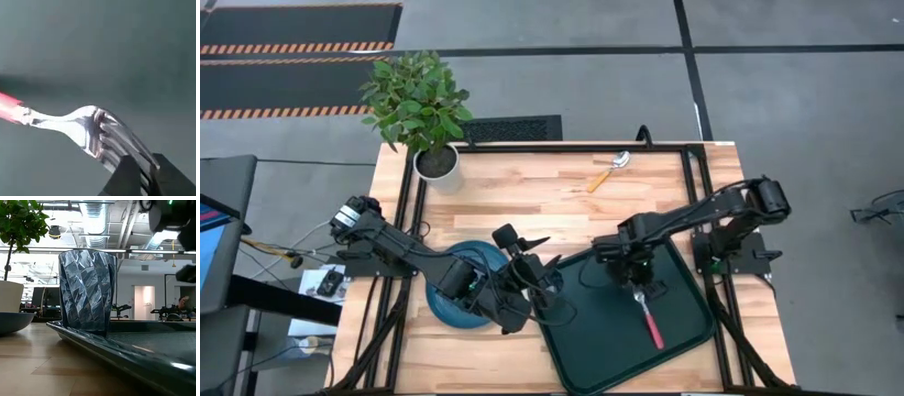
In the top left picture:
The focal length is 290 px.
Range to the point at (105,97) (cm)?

17.3 centimetres.

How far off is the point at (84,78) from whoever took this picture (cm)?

17.5 centimetres.

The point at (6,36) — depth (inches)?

7.4 inches.

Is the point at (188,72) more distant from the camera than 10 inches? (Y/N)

N.

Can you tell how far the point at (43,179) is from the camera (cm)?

20.7 centimetres.

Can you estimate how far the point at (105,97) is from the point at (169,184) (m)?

0.100 metres.

